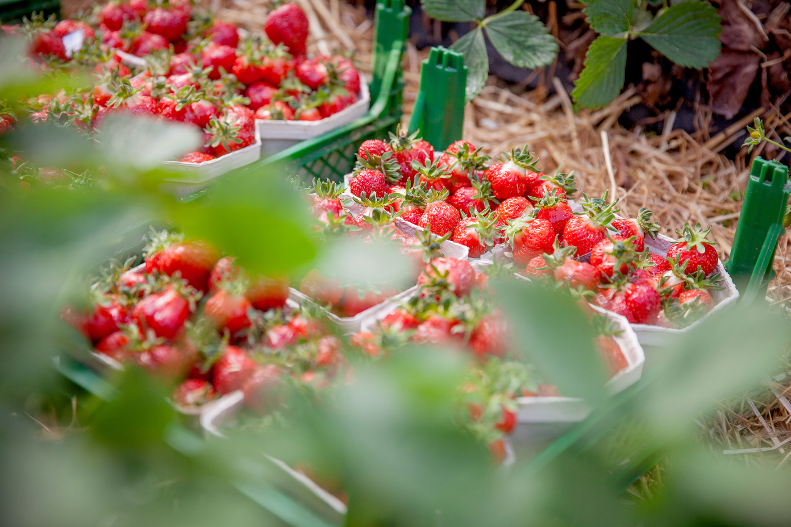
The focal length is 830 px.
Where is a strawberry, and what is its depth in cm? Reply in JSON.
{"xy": [180, 259], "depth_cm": 53.9}
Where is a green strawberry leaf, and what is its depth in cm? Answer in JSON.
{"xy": [522, 39], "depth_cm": 84.0}
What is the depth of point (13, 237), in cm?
31.3
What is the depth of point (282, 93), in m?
0.791
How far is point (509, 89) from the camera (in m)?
1.021
